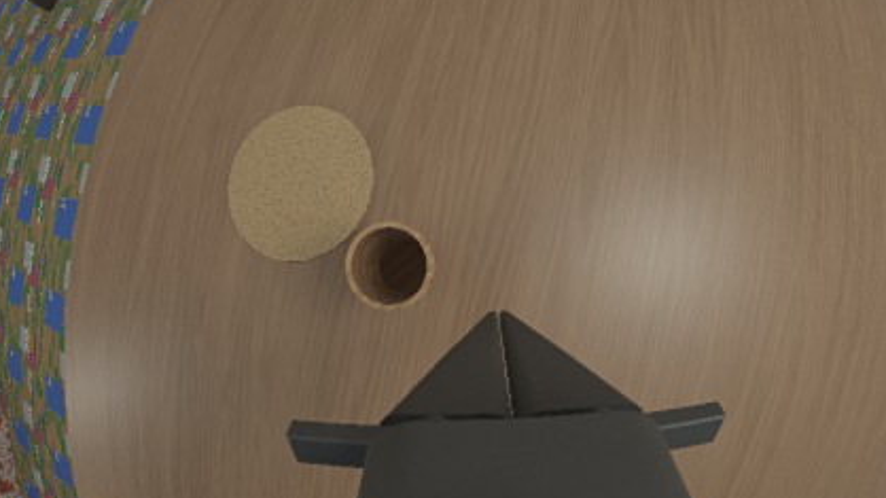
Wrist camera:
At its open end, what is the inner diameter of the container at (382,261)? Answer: Around 3.2 cm.
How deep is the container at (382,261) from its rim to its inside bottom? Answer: Around 5.7 cm.
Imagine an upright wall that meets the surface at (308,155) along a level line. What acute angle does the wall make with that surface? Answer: Around 90°.
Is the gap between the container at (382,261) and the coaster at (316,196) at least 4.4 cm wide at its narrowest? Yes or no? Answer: No.
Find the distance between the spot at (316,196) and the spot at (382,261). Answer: Around 5.6 cm.
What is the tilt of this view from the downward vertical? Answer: Around 3°.
